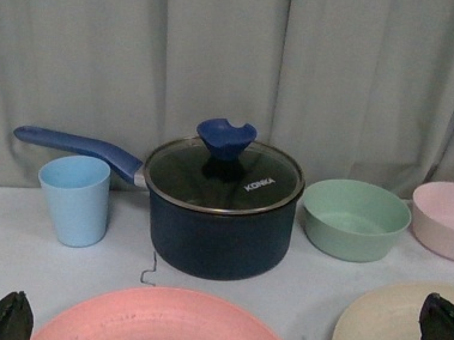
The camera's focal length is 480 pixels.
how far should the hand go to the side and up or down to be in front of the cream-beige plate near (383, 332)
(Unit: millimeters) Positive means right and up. (+183, -252)
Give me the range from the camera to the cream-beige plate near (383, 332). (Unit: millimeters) 430
